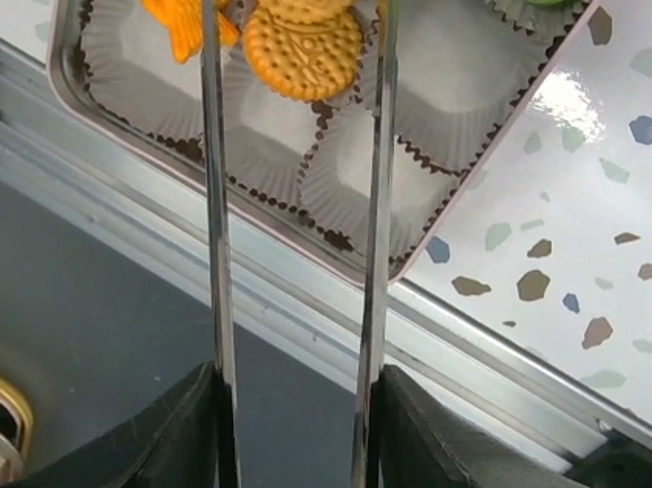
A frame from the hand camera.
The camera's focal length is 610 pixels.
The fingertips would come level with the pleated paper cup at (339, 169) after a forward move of 6 inches.
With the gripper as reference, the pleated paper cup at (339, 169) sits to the right.
